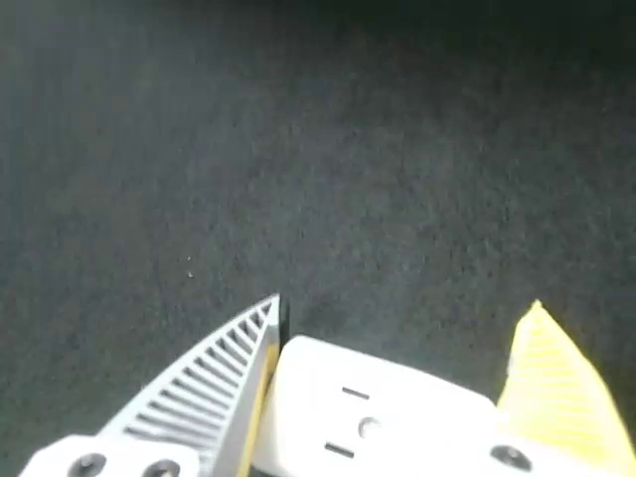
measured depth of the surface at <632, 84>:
14cm.
